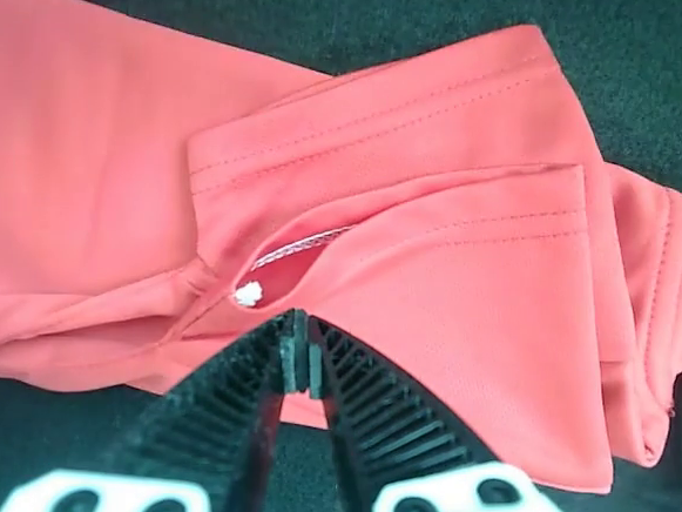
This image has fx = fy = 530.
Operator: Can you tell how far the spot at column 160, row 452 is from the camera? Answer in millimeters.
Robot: 86mm
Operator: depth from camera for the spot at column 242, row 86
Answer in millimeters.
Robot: 167mm
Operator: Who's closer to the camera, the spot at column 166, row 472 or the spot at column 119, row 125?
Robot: the spot at column 166, row 472
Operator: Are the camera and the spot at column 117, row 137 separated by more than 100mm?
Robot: yes
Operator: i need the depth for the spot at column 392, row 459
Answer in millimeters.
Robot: 88mm
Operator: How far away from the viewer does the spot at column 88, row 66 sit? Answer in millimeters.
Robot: 163mm
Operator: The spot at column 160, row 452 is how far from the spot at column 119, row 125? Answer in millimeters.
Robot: 117mm
